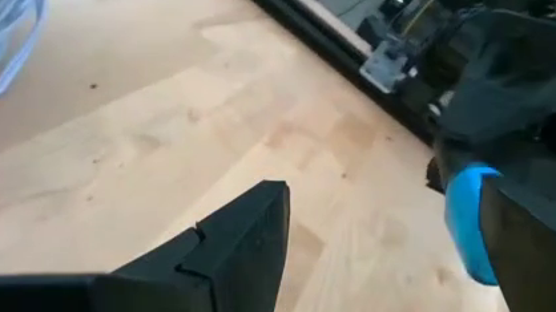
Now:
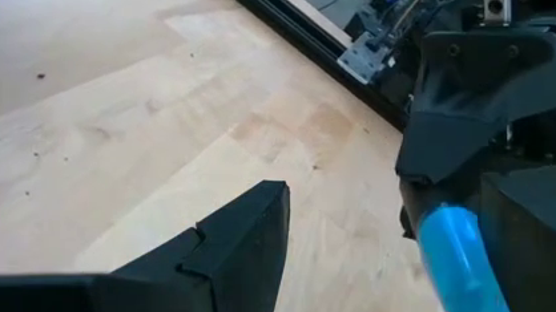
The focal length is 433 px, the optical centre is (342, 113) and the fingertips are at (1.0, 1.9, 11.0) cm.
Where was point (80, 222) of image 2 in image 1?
[137, 227]
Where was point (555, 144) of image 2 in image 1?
out of view
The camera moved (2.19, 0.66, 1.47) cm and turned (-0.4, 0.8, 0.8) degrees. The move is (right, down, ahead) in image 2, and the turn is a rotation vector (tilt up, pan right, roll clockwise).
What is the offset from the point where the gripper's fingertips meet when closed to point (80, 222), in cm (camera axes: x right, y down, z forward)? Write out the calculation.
Same point in image 1: (137, 227)
Lens distortion: small
With the camera's turn undone = (137, 227) rotated by (0.4, -0.8, -0.8) degrees = (132, 227)
Disparity in x = 132 - 80 = 52 px
Pixels from centre = 132 - 342 = -210 px
Depth = (focal length · move right - pixels from centre · move ahead) / disparity = (433 · 2.19 - (-210) · 1.47) / 52 = (948.27 - (-308.7)) / 52 = 1256.97 / 52 = 24.2 cm
Right of the camera ≈ -14.8 cm
Down from the camera ≈ 6.2 cm
From the fingertips = (right, down, depth) - fingertips = (-14.8, 6.2, 24.2) - (1.0, 1.9, 11.0) = (-15.8, 4.3, 13.2) cm
Between the fingers? no
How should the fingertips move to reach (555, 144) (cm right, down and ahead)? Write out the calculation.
Same point in image 1: out of view, so can't triangulate
Depth ≈ 19.0 cm
Right of the camera = (x - centre x) · depth / focal length = (555 - 342) · 19.0 / 433 = 9.3 cm
Down from the camera = (y - centre y) · depth / focal length = (144 - 113) · 19.0 / 433 = 1.4 cm
From the fingertips = (right, down, depth) - fingertips = (9.3, 1.4, 19.0) - (1.0, 1.9, 11.0) = (8.3, -0.5, 8.0) cm
Between the fingers? no
